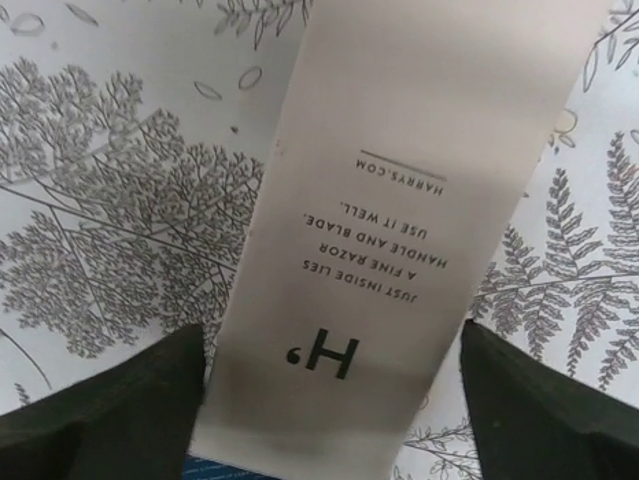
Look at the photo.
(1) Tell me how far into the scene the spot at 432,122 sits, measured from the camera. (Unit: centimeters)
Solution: 11.3 centimeters
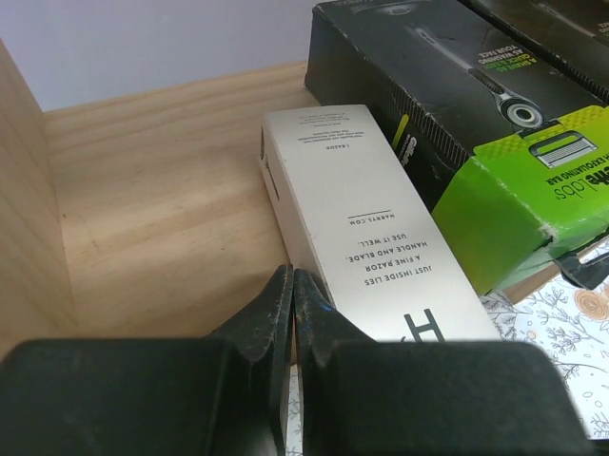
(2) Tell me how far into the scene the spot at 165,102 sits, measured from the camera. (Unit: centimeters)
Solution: 24.1 centimeters
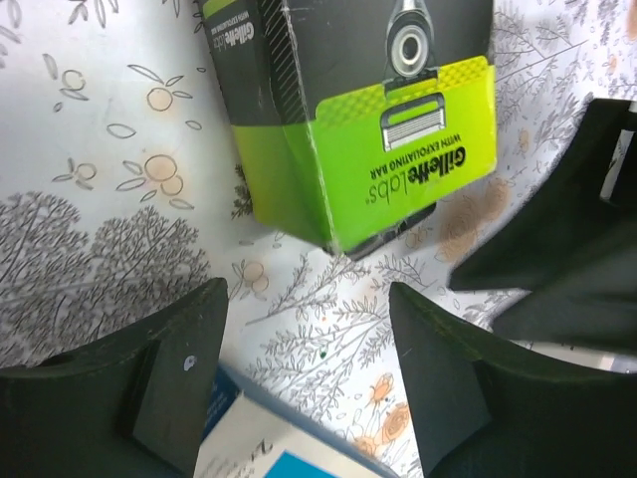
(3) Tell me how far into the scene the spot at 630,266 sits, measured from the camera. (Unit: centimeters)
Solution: 15.3 centimeters
